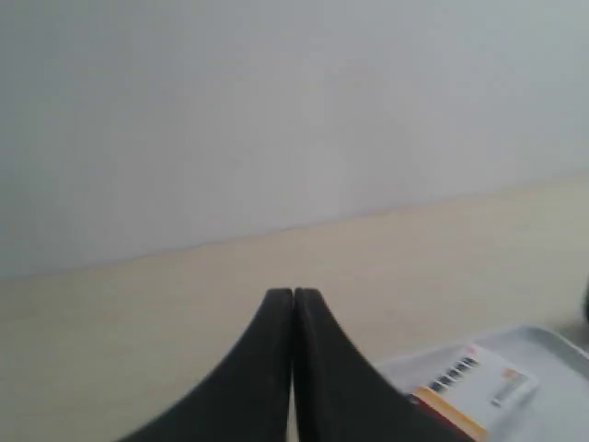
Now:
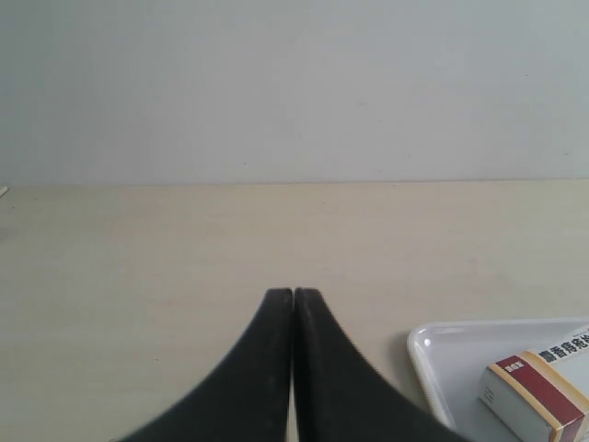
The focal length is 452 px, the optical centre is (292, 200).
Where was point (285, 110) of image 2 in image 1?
[158, 184]
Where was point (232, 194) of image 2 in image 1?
[113, 279]
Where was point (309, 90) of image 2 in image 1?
[179, 162]
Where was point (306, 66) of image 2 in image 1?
[172, 140]
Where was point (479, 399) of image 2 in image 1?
out of view
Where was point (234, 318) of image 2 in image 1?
[121, 420]
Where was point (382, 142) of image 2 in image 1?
[260, 200]
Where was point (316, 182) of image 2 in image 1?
[203, 249]
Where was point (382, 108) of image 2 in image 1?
[254, 169]
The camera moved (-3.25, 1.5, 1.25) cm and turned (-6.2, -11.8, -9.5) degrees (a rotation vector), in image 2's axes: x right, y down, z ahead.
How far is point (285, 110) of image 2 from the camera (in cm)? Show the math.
In image 1: (158, 184)
Lens distortion: small
Corrected for the turn = (158, 184) rotated by (6.2, 11.8, 9.5) degrees = (262, 122)
Disparity in x = 262 - 285 = -23 px
Pixels from centre = 262 - 292 = -30 px
Depth = (focal length × move right - pixels from centre × move ahead) / disparity = (452 × (-3.25) - (-30) × 1.25) / (-23) = (-1469 - (-37.5)) / (-23) = -1431.5 / (-23) = 62.2 cm
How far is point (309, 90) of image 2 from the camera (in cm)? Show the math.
In image 1: (179, 162)
Lens distortion: small
Corrected for the turn = (179, 162) rotated by (6.2, 11.8, 9.5) degrees = (285, 104)
Disparity in x = 285 - 309 = -24 px
Pixels from centre = 285 - 292 = -7 px
Depth = (focal length × move right - pixels from centre × move ahead) / disparity = (452 × (-3.25) - (-7) × 1.25) / (-24) = (-1469 - (-8.75)) / (-24) = -1460.25 / (-24) = 60.8 cm
